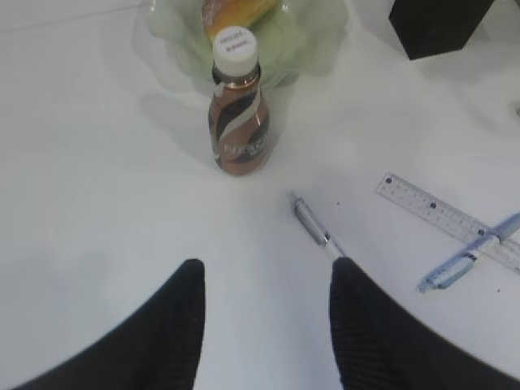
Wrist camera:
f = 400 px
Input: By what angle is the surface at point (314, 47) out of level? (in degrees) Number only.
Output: 54
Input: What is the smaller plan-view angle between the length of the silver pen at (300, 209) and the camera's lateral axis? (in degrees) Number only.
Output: 55
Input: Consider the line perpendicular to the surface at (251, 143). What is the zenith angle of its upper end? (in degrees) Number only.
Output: 85
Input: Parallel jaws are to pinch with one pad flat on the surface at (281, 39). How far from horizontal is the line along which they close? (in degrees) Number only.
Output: 89
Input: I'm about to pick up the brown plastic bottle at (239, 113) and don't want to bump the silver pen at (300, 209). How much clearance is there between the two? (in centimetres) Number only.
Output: 4.0
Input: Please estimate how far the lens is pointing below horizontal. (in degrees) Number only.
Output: 68
